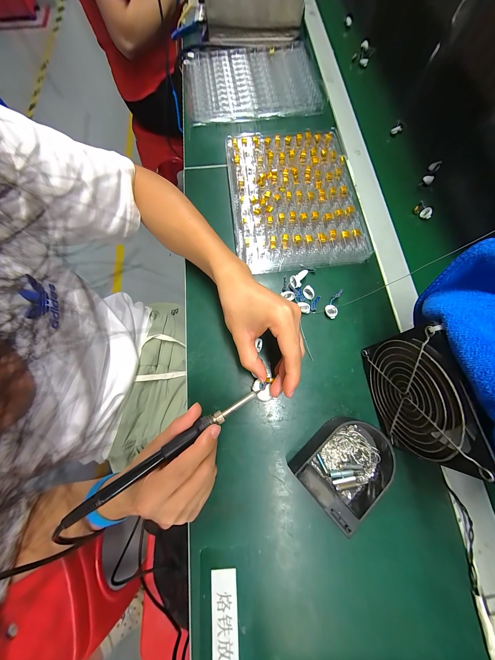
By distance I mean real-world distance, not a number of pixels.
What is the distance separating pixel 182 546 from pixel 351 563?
0.374m

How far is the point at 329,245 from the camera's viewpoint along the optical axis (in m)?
0.312

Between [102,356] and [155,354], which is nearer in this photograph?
[102,356]

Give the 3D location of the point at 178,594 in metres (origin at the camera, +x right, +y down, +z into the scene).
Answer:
(-0.127, 0.483, 0.387)

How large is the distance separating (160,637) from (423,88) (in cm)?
141.9

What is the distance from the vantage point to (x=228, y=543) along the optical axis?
230 millimetres

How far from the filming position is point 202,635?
211 millimetres

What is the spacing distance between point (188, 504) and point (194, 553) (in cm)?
8.1

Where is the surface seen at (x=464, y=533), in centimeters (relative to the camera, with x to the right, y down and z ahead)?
(23.7, 22.2, 23.1)

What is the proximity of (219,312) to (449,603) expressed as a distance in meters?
0.394

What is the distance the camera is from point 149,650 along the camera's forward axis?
1.345ft

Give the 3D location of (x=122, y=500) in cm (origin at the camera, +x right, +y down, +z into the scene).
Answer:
(-13.6, 18.6, 23.2)

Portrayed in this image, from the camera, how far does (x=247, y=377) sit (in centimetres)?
27.8

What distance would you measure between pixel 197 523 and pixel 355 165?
597 millimetres

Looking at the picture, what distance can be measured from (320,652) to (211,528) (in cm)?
15.1

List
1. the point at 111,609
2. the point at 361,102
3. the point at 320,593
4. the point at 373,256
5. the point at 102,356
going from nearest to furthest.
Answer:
the point at 320,593
the point at 373,256
the point at 102,356
the point at 111,609
the point at 361,102

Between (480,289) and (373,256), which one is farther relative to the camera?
(373,256)

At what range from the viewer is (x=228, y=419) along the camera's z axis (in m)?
0.265

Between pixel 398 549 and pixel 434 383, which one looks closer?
pixel 434 383

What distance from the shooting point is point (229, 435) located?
0.260 metres

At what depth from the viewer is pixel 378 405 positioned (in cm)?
25.8

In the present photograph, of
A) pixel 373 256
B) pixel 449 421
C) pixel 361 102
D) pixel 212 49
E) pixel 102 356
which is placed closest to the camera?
pixel 449 421

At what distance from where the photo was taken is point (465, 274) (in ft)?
0.618
